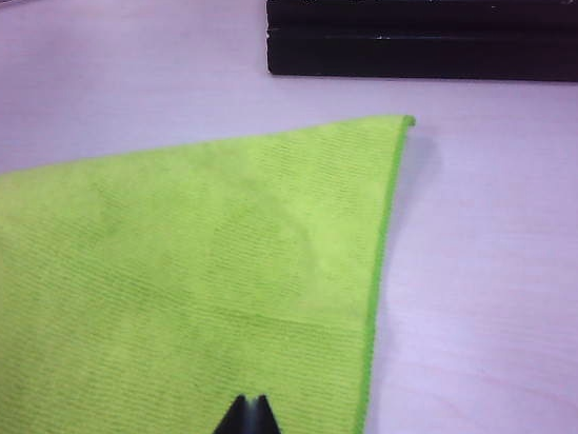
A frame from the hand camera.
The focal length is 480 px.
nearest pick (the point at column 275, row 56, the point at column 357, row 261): the point at column 357, row 261
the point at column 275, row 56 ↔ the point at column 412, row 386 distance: 0.22 m
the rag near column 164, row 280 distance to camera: 0.21 m
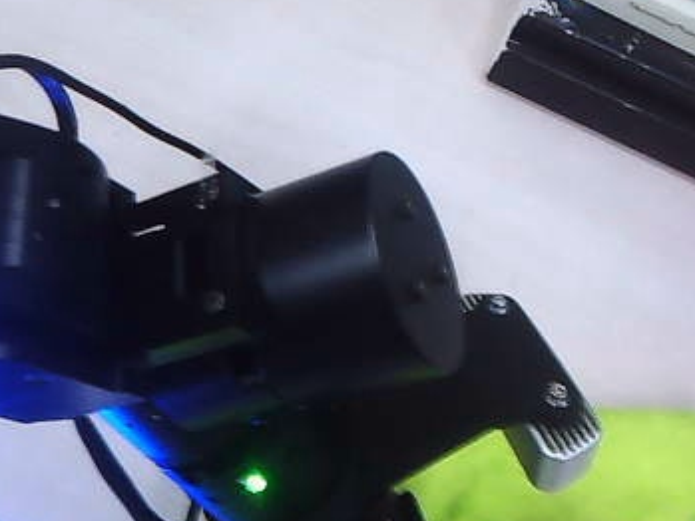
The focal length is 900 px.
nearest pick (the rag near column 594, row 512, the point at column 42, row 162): the point at column 42, row 162
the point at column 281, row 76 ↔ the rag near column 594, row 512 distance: 0.26 m
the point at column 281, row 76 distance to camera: 0.49 m
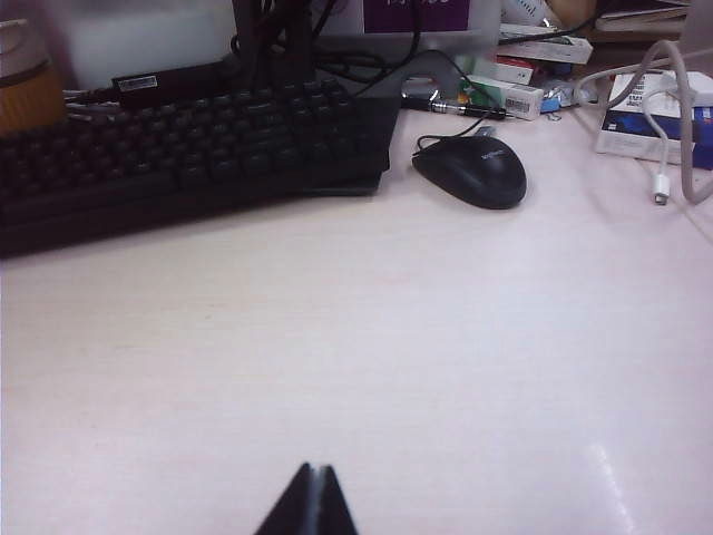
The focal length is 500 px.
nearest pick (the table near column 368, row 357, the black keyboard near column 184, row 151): the table
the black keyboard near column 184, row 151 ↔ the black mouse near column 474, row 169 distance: 0.23 m
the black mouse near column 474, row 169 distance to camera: 0.39 m
